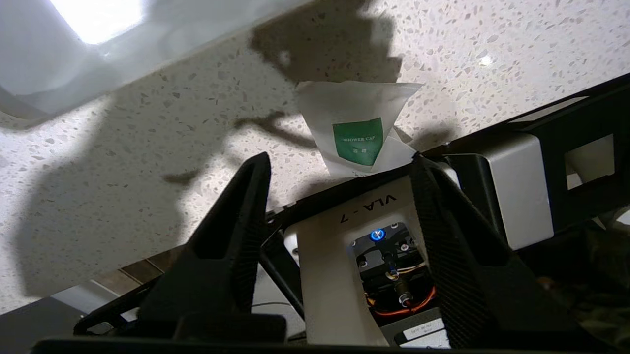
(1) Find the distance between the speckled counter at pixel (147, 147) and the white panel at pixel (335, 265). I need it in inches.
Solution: ~7.1 inches
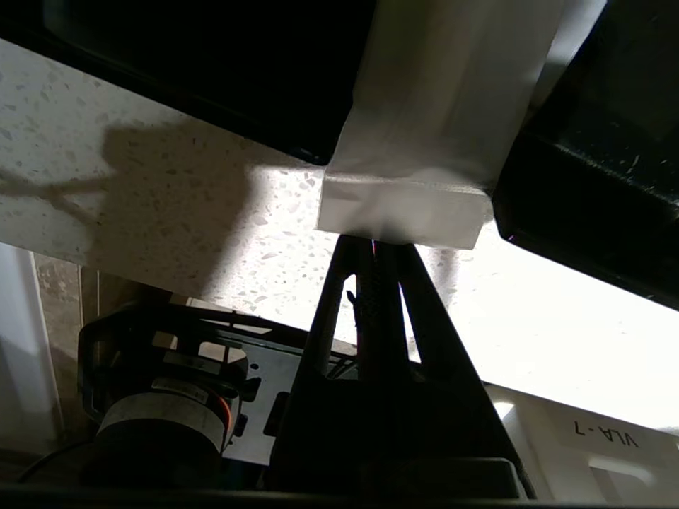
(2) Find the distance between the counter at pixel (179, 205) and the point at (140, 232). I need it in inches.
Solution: ~1.1 inches
